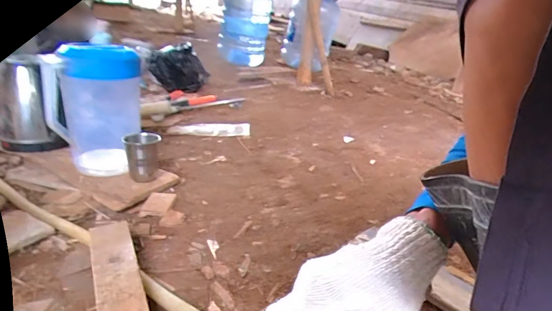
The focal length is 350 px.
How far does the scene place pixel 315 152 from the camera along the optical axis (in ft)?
3.102

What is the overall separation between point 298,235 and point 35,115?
0.722 meters

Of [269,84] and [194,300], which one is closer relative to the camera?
[194,300]

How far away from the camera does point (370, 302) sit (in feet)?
0.861

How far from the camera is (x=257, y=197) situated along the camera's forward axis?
745mm

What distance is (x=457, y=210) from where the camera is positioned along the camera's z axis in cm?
26.1

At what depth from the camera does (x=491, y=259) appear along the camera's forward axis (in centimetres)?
17.1

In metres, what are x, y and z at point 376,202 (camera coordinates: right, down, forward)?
(0.216, 0.100, 0.757)

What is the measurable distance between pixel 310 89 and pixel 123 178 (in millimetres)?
901

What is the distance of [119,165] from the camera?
2.626ft

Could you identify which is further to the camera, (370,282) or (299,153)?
(299,153)

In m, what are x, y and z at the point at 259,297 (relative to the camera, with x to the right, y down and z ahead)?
(-0.023, 0.206, 0.510)

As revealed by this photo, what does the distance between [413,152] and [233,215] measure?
589 millimetres

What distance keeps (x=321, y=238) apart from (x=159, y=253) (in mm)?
280

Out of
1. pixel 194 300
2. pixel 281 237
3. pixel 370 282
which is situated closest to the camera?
pixel 370 282

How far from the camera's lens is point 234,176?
32.28 inches

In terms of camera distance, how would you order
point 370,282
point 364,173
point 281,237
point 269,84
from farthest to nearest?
point 269,84
point 364,173
point 281,237
point 370,282

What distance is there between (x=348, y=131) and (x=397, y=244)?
839 mm

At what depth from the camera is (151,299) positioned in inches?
18.49

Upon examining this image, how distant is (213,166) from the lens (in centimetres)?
86.5

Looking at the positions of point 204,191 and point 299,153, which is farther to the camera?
point 299,153

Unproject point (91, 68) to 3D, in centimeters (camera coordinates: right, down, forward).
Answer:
(-36.3, -17.1, 69.6)

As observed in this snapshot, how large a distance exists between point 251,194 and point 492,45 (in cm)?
62.6
